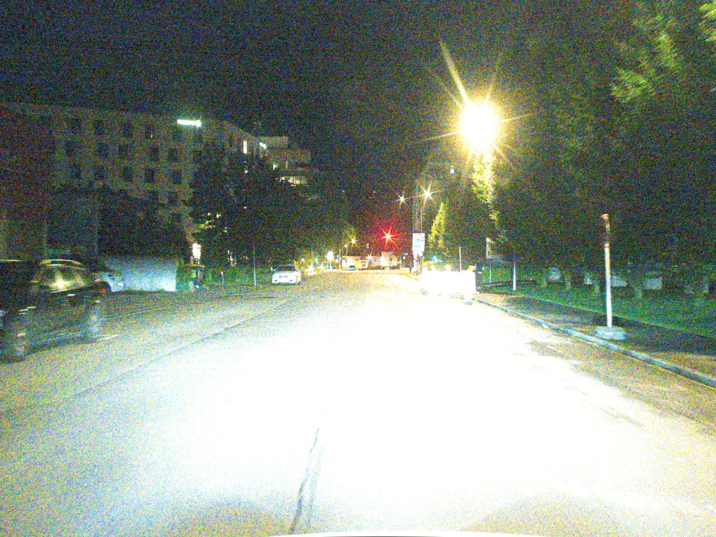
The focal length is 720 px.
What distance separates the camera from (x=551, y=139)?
75.8 ft

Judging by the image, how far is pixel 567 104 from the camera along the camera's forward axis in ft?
68.1

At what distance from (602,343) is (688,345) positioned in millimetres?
1863

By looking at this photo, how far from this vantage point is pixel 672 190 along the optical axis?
15.4 meters

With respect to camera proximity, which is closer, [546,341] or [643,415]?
[643,415]

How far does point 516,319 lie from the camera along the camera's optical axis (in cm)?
2017

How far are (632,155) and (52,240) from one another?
3078cm

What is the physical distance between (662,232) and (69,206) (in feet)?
102

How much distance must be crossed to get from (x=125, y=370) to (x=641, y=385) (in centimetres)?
688

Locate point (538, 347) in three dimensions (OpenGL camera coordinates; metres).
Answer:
(3.40, -1.41, -13.53)

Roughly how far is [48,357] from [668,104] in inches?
507

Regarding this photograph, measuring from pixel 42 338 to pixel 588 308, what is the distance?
16.6m

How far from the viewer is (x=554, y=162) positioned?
23345 millimetres

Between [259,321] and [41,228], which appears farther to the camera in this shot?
[41,228]

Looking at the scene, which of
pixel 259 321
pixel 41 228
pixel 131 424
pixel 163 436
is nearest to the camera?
pixel 163 436

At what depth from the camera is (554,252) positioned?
28764 millimetres

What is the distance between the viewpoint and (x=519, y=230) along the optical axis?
3258 centimetres

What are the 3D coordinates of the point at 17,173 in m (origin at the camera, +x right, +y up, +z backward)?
(-14.11, 3.75, -30.38)

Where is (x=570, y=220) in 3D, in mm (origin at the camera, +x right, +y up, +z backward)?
(6984, 1510, -23579)

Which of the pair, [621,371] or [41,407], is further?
[621,371]

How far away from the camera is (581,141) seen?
19.8 metres

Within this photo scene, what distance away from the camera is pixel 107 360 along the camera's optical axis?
35.9 feet

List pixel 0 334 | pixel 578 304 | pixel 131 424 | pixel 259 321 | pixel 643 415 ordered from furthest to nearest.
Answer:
pixel 578 304, pixel 259 321, pixel 0 334, pixel 643 415, pixel 131 424
